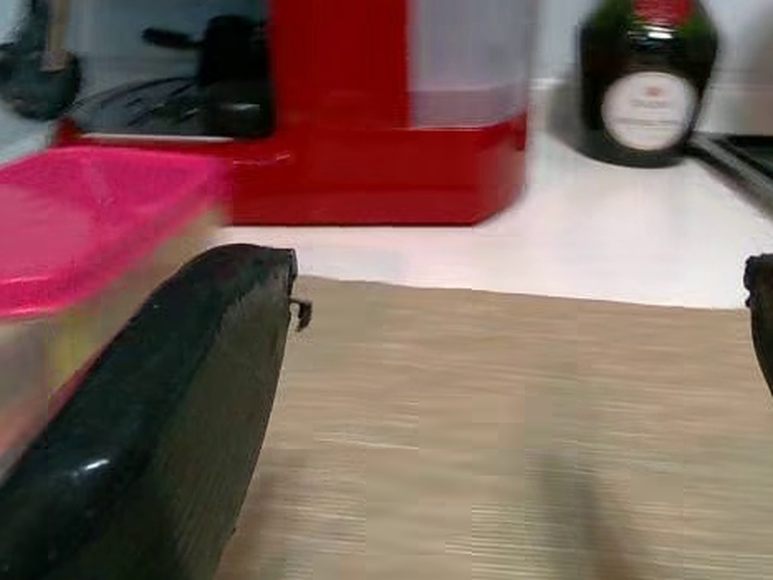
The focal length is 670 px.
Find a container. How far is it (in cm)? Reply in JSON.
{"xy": [62, 239], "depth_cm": 15.7}
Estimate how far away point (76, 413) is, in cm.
5.8
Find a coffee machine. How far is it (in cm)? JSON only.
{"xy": [366, 103], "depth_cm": 32.7}
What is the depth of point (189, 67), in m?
0.525
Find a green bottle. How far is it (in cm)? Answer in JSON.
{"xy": [649, 40], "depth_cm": 44.2}
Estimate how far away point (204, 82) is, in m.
0.455
